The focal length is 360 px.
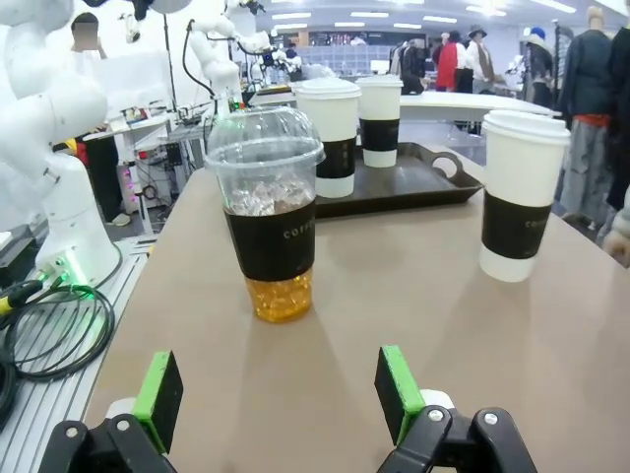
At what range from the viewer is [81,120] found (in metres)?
0.528

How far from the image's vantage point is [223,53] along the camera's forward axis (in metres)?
2.085

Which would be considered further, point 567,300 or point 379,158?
point 379,158

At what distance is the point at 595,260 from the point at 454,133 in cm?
497.0

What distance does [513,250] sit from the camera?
317 mm

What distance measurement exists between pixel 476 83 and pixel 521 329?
203.67 inches

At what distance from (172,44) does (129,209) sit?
1401mm

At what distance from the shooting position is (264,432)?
21.5 centimetres

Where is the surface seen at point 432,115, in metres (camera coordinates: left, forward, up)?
(-0.603, 1.691, 0.670)

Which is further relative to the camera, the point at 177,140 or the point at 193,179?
the point at 177,140

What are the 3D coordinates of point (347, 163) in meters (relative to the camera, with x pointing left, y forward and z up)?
(-0.047, 0.510, 0.121)

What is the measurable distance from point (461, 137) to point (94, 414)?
5230 mm

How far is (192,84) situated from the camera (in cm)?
236.7

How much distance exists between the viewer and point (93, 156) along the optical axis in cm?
239.6

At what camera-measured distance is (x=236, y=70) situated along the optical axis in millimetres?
2256

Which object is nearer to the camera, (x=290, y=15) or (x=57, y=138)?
(x=57, y=138)

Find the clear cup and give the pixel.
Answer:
(268,212)

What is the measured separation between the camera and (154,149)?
2300mm
